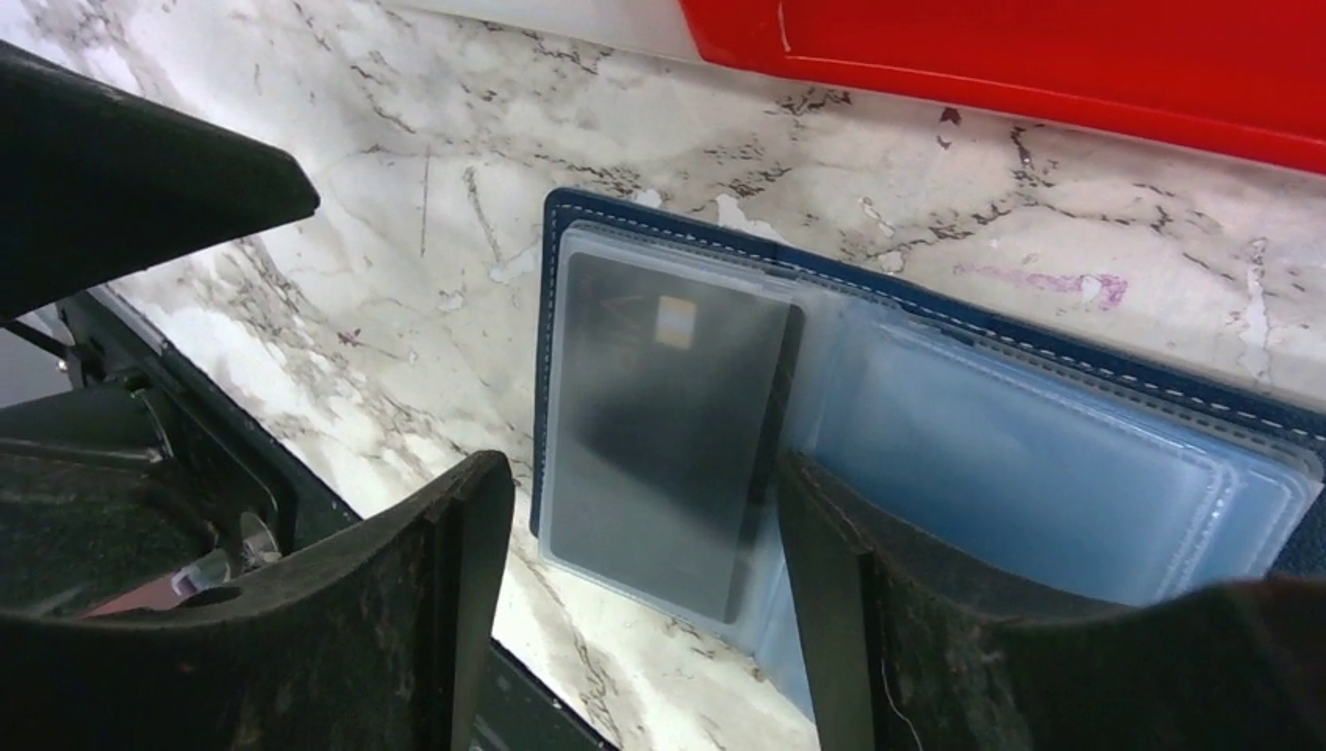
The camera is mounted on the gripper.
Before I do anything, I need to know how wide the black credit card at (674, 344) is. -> Approximately 5.3 centimetres.
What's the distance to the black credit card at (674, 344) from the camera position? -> Approximately 14.5 centimetres.
